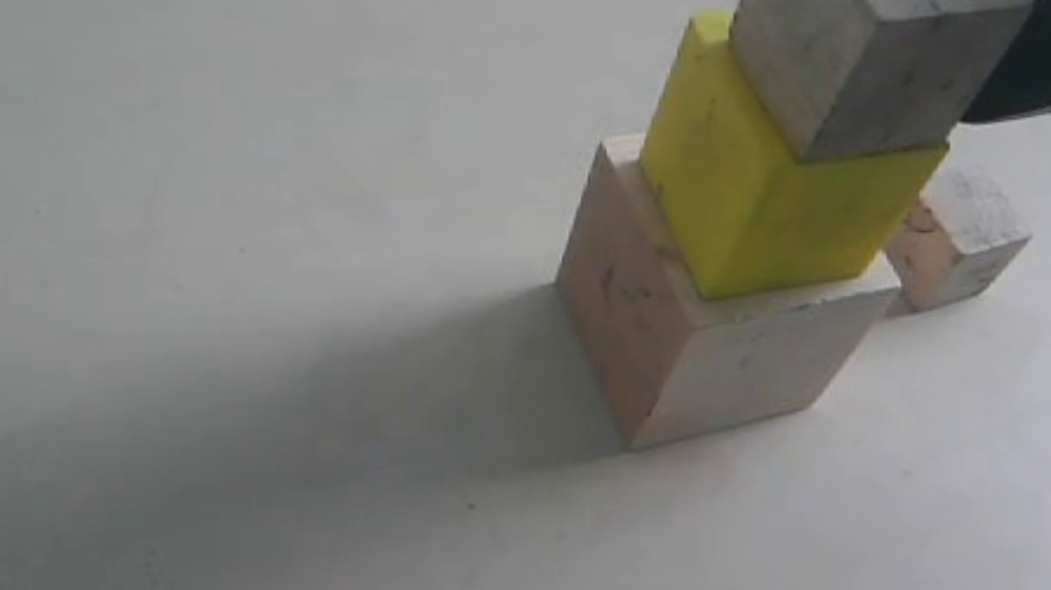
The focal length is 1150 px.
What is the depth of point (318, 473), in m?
0.388
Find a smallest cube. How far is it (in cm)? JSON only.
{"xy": [958, 240], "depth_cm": 45.5}
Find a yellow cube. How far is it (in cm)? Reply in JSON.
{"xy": [765, 219], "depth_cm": 33.2}
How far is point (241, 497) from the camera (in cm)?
37.8
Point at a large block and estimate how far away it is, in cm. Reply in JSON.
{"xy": [880, 12], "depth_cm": 27.5}
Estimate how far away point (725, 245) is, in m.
0.344
